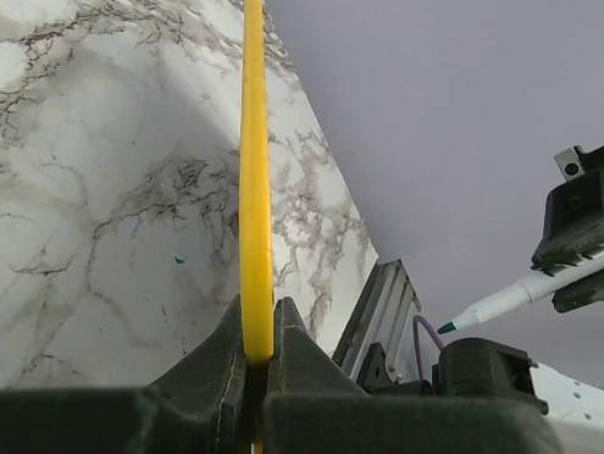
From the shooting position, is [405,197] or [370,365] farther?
[405,197]

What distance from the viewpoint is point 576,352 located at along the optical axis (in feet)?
2.29

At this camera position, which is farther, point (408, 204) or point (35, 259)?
point (408, 204)

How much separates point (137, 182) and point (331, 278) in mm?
261

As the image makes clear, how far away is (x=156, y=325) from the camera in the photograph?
10.42 inches

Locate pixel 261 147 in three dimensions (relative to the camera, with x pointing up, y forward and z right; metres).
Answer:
(0.017, 0.101, -0.009)

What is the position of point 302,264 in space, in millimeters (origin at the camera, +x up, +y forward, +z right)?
(-36, 454, 0)

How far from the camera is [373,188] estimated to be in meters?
0.69

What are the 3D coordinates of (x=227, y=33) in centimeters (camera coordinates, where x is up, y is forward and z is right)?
(19.1, 47.7, -7.4)

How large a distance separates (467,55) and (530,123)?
114 millimetres

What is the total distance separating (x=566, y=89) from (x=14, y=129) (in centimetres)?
58.3

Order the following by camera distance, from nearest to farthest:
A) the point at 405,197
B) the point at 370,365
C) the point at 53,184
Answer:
the point at 53,184 < the point at 370,365 < the point at 405,197

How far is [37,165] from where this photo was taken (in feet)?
0.76

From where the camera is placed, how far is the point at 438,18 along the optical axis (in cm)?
59.2

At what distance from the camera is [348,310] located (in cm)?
51.3

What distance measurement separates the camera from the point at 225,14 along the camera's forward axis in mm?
487

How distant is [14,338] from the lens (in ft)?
0.63

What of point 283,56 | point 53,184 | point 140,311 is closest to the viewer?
point 53,184

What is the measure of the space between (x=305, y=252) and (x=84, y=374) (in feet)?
0.91

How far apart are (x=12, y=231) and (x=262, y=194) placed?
0.17 m

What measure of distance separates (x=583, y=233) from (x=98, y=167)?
0.780 ft

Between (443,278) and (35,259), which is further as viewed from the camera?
(443,278)

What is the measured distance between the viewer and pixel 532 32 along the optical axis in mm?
568
